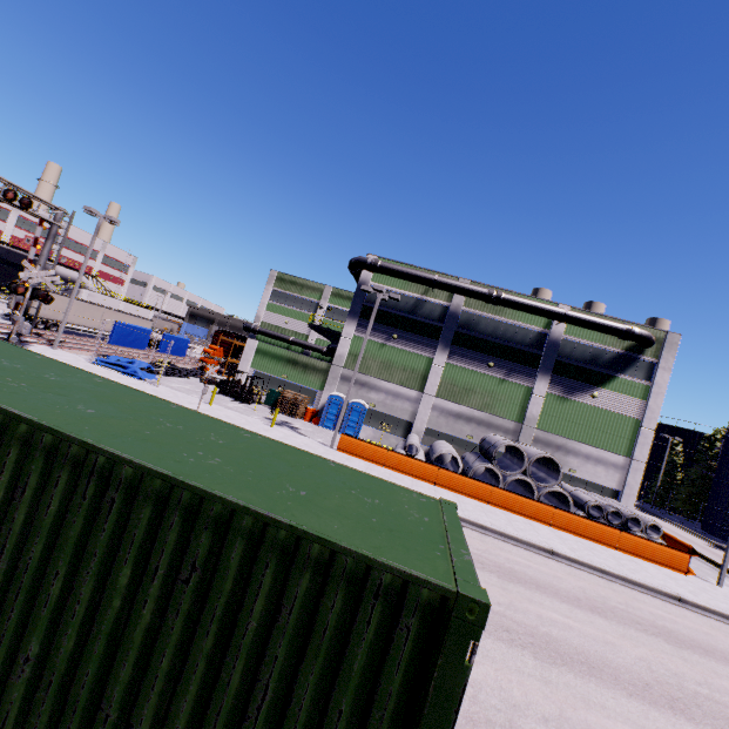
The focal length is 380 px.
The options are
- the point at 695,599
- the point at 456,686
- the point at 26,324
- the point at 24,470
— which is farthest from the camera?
the point at 26,324

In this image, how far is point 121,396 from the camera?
14.8 ft

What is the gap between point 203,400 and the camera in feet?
80.1

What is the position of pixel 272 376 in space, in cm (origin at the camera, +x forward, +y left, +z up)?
(3280, 799, -104)

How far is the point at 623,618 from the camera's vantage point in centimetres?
1209

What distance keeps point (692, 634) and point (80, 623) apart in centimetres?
1766

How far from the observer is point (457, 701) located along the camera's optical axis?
223cm

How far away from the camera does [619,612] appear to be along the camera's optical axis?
1244 cm

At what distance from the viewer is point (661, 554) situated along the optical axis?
19306 mm

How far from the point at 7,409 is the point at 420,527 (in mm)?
3482

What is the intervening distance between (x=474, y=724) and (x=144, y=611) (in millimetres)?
6215

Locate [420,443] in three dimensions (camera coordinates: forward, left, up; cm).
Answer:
(3057, -459, -640)

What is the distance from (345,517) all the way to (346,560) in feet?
1.75

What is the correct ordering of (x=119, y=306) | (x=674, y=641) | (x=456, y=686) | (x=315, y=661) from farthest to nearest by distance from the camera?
(x=119, y=306) → (x=674, y=641) → (x=315, y=661) → (x=456, y=686)

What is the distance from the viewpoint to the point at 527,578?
42.1ft

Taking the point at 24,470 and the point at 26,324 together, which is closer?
the point at 24,470

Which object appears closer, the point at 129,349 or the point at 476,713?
the point at 476,713

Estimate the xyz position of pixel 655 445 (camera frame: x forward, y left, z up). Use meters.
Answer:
(57.70, -44.42, -12.38)

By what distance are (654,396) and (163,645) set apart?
34.5m

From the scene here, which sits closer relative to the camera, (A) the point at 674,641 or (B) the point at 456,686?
(B) the point at 456,686

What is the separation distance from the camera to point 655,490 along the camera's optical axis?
5100 centimetres

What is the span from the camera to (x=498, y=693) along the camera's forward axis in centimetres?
691

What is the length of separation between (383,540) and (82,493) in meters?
2.24
